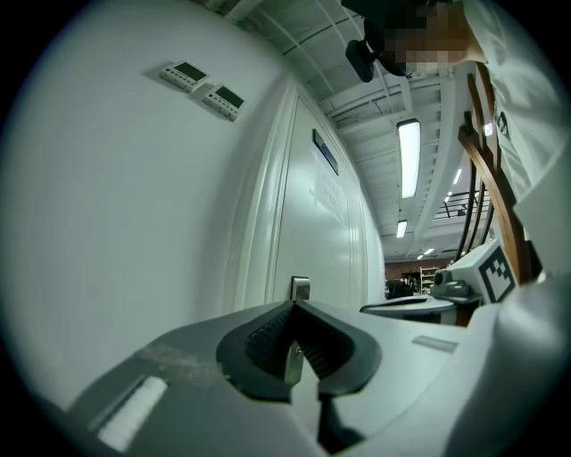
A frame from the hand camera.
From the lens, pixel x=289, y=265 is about 32.3 centimeters away.
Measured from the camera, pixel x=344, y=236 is 66.3 centimeters away.
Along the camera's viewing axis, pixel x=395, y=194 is 176.1 centimeters out.
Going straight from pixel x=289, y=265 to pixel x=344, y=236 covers 45.2 centimeters.
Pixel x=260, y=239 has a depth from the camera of 24.8 centimeters.
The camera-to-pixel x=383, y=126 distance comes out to 93.6 centimeters.
